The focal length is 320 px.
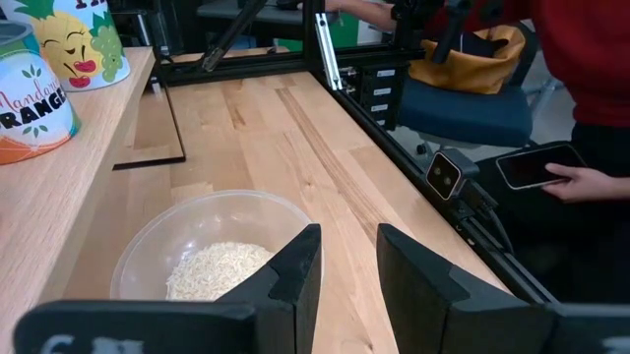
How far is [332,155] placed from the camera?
48.8 cm

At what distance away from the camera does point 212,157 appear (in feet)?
1.563

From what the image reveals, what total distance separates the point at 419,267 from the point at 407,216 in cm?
33.6

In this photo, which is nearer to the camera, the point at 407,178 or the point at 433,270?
the point at 433,270

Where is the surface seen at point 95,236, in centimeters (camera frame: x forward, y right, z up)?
(35.7, -25.1, -6.4)

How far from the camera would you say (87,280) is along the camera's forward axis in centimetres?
31.3

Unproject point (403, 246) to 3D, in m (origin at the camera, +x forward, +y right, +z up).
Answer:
(0.085, 0.023, -0.018)

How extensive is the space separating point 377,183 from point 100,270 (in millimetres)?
340

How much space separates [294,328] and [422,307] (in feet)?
0.095

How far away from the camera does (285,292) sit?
0.061 m

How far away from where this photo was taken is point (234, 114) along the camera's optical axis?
0.577 m

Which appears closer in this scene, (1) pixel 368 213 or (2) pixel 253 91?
(1) pixel 368 213

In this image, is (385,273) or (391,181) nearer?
(385,273)

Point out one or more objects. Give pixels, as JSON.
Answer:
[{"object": "phone", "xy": [532, 167]}]

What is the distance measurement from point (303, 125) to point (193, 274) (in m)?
0.326

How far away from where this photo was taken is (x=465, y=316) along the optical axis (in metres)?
0.054

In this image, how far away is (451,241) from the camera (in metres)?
0.366

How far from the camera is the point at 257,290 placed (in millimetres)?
62
